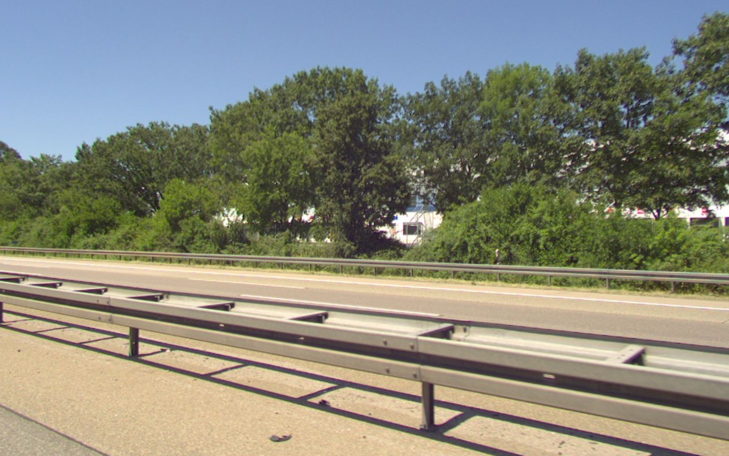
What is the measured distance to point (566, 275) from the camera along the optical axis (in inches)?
854

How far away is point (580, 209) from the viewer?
1067 inches

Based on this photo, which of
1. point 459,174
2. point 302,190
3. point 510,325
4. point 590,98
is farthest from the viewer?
point 459,174

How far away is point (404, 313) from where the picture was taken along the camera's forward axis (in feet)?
40.7

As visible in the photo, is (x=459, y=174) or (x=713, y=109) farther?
(x=459, y=174)

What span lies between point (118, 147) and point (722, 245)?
5602 centimetres

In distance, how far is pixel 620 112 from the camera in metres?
35.0

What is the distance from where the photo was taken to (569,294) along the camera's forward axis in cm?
1970

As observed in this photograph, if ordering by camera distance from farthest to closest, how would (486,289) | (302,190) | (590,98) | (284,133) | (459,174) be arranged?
(284,133)
(459,174)
(302,190)
(590,98)
(486,289)

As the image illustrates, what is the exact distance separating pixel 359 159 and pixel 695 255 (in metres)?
15.6

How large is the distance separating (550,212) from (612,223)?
8.71 ft

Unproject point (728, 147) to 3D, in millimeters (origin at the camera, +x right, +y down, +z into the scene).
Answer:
(21874, -4741, 37466)

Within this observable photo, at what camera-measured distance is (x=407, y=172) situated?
31.7 metres

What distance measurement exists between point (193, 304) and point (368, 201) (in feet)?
58.5

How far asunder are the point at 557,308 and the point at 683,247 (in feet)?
35.3

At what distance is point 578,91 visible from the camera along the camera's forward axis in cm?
3690

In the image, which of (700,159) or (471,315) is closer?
(471,315)

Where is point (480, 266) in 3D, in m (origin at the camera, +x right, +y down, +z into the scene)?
(5.14, 1.66, 26.98)

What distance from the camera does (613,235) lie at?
75.8 feet

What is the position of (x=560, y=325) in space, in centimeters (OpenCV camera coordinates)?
(347, 168, 1090)

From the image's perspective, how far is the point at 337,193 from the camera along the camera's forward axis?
3240 cm

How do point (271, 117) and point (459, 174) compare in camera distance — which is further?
point (271, 117)

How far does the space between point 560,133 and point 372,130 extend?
12592 millimetres
